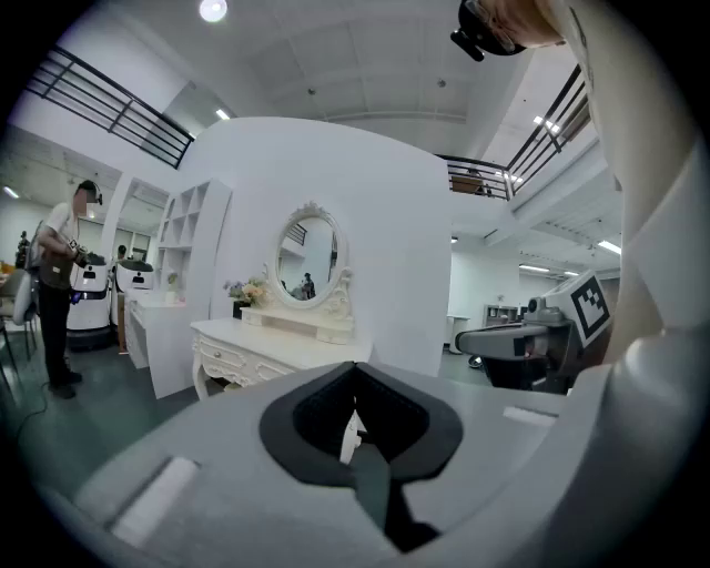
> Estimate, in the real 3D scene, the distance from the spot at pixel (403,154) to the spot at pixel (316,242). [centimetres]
96.6 cm
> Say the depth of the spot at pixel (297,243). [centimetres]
118.7 cm
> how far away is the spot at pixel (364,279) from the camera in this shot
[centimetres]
106.7 cm
